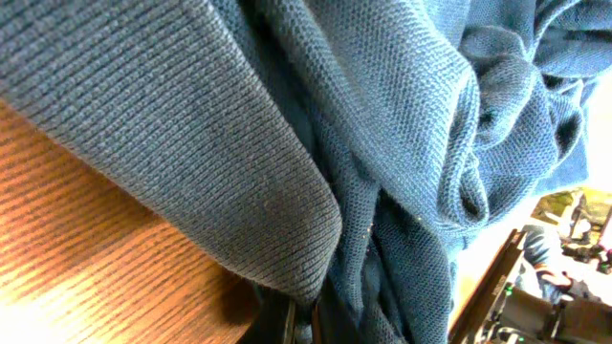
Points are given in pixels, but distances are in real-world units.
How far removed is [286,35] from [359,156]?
35 millimetres

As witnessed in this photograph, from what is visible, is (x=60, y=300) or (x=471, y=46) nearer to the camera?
(x=60, y=300)

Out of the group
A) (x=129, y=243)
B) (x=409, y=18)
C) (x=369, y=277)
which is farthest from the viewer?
(x=369, y=277)

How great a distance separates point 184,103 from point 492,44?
116 millimetres

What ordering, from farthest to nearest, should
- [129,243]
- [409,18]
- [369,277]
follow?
[369,277], [129,243], [409,18]

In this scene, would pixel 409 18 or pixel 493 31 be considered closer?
pixel 409 18

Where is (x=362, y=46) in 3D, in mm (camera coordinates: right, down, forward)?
(13, -29, 72)

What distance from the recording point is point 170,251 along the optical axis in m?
0.100

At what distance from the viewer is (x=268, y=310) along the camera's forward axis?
0.067 metres

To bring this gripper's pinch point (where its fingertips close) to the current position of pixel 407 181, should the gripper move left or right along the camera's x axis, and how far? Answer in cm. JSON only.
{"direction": "right", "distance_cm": 2.7}

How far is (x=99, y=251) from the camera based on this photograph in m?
0.085

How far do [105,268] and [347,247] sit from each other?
71 millimetres

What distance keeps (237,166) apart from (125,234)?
0.044 metres

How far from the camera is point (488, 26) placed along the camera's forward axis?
0.123 meters

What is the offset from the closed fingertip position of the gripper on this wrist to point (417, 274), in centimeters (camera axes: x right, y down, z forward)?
(4.0, 0.2, 1.4)

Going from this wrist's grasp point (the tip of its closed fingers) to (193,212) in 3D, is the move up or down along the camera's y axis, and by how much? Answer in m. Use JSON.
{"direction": "up", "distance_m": 0.024}

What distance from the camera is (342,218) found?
93mm

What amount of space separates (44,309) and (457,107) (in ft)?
0.386

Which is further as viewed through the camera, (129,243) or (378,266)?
(378,266)

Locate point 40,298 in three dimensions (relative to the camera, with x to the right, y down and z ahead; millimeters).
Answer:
(-68, 32, 79)

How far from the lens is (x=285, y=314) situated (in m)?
0.065

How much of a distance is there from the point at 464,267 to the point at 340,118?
36.8cm

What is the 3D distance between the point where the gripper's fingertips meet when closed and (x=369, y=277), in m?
0.030

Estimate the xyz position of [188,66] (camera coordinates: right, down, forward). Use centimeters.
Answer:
(-2.3, -2.0, 5.9)

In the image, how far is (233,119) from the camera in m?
0.067

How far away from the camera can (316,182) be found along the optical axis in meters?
0.080

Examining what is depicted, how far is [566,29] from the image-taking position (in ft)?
0.500
